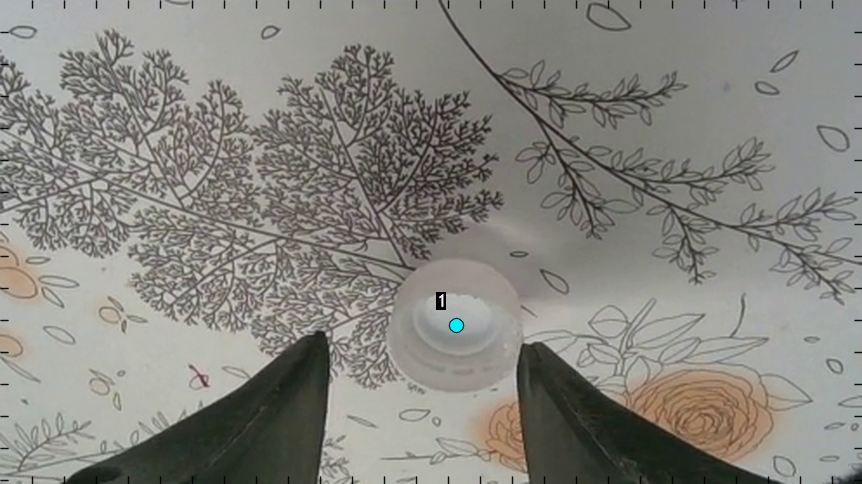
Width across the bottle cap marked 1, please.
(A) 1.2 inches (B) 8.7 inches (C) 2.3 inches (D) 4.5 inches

A

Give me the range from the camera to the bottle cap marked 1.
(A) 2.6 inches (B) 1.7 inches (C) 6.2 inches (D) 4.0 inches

C

